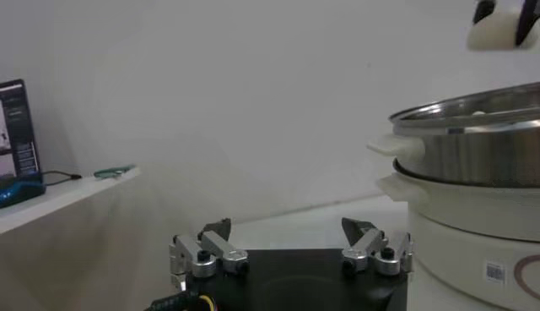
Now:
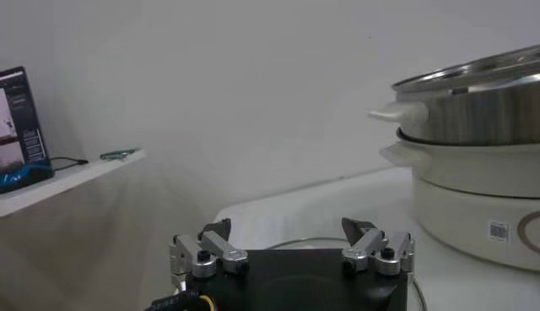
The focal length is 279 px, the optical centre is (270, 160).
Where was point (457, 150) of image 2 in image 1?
[454, 189]
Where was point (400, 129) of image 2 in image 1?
[396, 161]
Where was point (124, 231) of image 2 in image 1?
[113, 250]
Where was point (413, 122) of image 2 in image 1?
[409, 156]
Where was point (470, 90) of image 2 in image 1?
[466, 130]
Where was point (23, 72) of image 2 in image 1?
[22, 85]
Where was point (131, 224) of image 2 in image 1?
[121, 242]
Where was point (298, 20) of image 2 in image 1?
[298, 47]
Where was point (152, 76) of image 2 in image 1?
[152, 94]
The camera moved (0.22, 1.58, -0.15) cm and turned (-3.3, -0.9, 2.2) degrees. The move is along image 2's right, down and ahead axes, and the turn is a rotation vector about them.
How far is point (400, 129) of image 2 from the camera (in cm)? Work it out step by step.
In image 1: (396, 161)
Lens distortion: small
Without the rotation = (396, 161) rotated by (3.3, 0.9, -2.2) degrees = (401, 140)
Parallax in y = 140 - 129 = 11 px
Pixels from centre = 140 - 160 = -20 px
Depth = (focal length · move down - pixels from centre · move ahead) / parallax = (279 · 1.58 - (-20) · (-0.15)) / 11 = (440.82 - 3) / 11 = 437.82 / 11 = 39.8 cm
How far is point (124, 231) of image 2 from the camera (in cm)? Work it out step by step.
In image 1: (113, 250)
Lens distortion: small
Without the rotation = (113, 250) rotated by (3.3, 0.9, -2.2) degrees = (125, 238)
Parallax in y = 238 - 231 = 7 px, too small to triangulate
Estimated depth ≈ 77.7 cm
